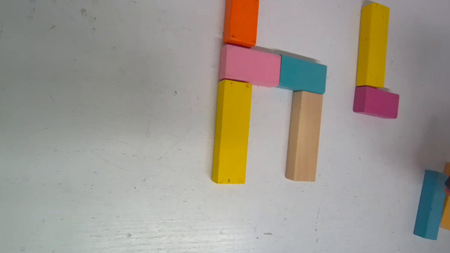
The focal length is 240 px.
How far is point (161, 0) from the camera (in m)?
0.210
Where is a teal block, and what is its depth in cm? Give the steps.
Pixel: (302, 74)
Edges: (301, 90), (304, 60)
Size in pixels = √((304 − 301)² + (90 − 60)²) = 30 px
Physical size ≈ 2.9 cm
Depth = focal length × physical size / size in pixels = 240 × 2.9 / 30 = 23.2 cm
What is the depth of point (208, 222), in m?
0.235
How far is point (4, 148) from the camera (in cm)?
17.7
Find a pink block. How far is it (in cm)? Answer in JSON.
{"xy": [246, 65], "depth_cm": 22.5}
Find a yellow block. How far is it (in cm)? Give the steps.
Pixel: (234, 98)
Edges: (215, 131), (248, 133)
Size in pixels = √((248 − 215)² + (133 − 131)²) = 33 px
Physical size ≈ 3.1 cm
Depth = focal length × physical size / size in pixels = 240 × 3.1 / 33 = 22.5 cm
